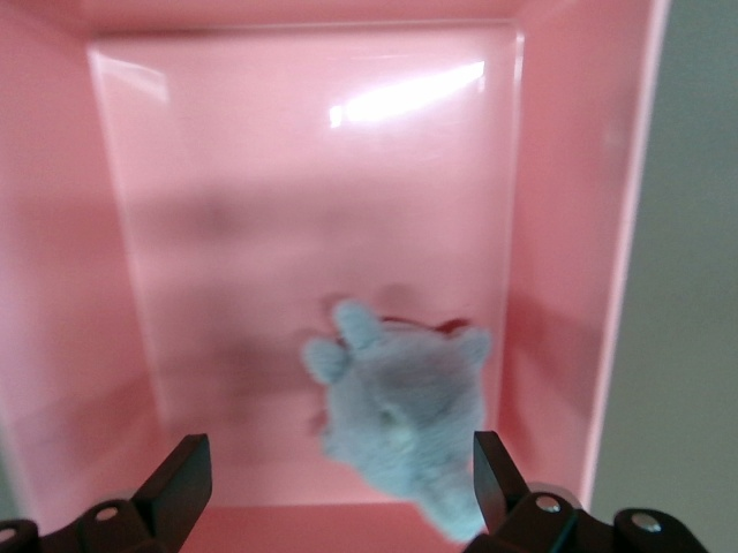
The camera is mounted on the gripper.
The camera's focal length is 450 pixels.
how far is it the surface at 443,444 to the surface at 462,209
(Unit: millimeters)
123 millimetres
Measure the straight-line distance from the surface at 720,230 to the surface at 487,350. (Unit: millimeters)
153 millimetres
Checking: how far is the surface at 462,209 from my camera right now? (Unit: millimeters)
246 millimetres
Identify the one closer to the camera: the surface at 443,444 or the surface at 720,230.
the surface at 443,444
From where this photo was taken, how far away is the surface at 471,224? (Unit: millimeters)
249 millimetres
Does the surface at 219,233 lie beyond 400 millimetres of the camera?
no
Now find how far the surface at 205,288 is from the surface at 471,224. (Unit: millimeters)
157 millimetres
